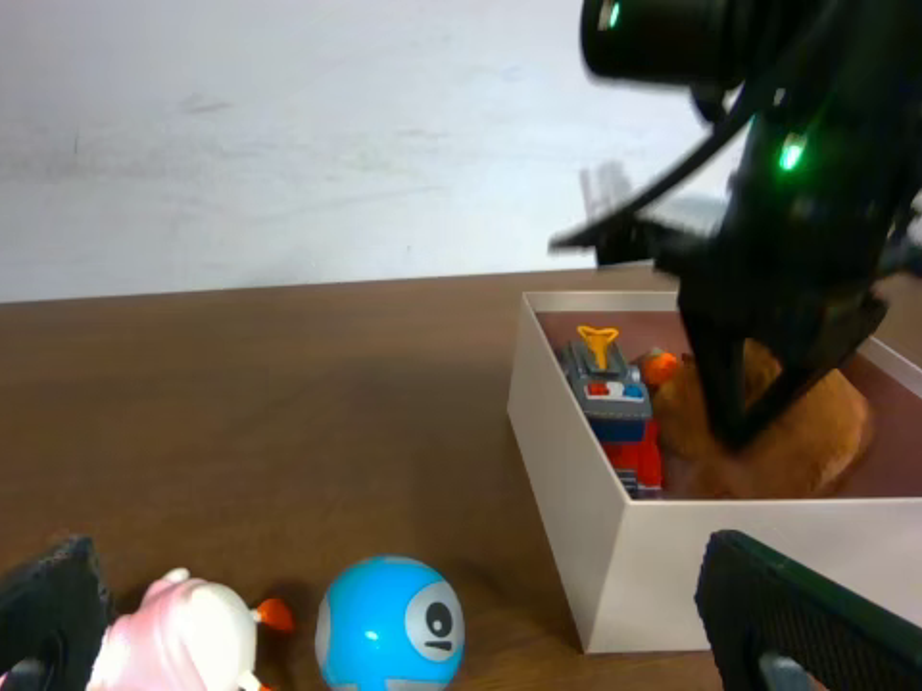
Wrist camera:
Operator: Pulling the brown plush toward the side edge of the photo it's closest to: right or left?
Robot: right
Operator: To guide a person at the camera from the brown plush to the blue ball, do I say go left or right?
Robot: left
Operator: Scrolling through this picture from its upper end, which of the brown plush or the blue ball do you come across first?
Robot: the brown plush
